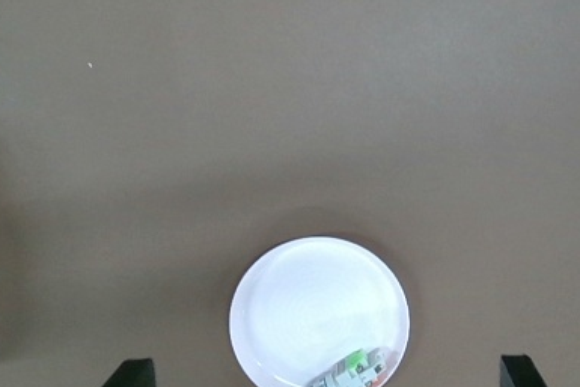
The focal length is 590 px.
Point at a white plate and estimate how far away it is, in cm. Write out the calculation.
Pixel: (318, 300)
Edge pixels: (235, 353), (398, 285)
Size in the image = √((398 − 235)² + (353 − 285)²) = 177 px
Real size ≈ 18.1 cm
Distance from the camera = focal length × real size ÷ size in the image = 590 × 18.1 ÷ 177 = 60.3 cm
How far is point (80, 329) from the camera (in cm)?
60.6
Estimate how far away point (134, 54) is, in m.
0.581
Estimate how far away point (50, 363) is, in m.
0.609
